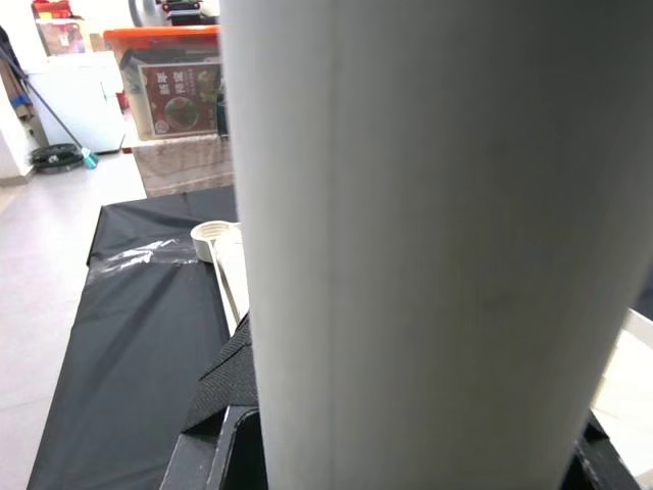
Estimate the true distance between the surface at (256, 304) and the surface at (124, 366).
Approximately 40.3 centimetres.
Which one is closer to the lens, the surface at (621, 464) or the surface at (124, 366), in this image?
It's the surface at (621, 464).
From the camera's point of view, which is nearer: the surface at (163, 140) or the surface at (248, 419)?
The surface at (248, 419) is closest.
From this vantage point, how far off is the surface at (420, 85)?
I'd estimate 3.6 centimetres.
How far into the scene is the surface at (630, 406), counting from the camera?
I'd estimate 31.4 centimetres.
